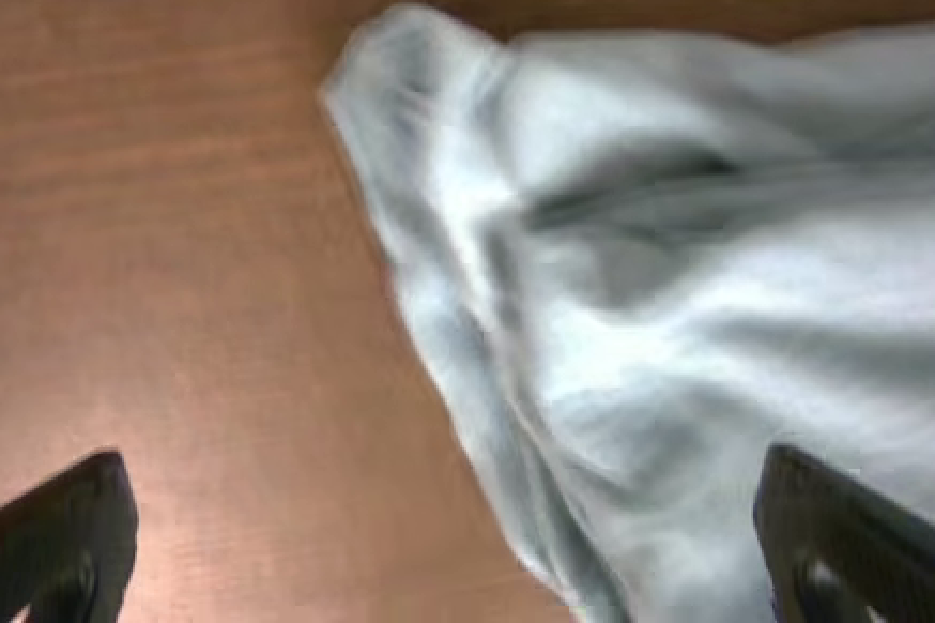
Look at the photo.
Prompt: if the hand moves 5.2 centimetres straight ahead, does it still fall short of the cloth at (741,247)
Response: Yes

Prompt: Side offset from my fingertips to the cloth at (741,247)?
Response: 7.5 centimetres right

